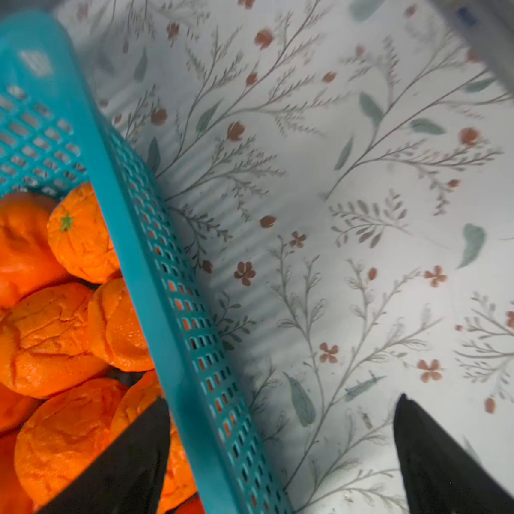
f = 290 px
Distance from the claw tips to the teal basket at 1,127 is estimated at 25 cm.
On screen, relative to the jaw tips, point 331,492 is lower.
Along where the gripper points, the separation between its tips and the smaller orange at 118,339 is 6 cm.
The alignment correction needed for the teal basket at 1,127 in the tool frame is 19 cm to the left and 7 cm up.
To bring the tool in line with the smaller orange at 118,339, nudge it left.
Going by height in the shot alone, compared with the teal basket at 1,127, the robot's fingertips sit lower.
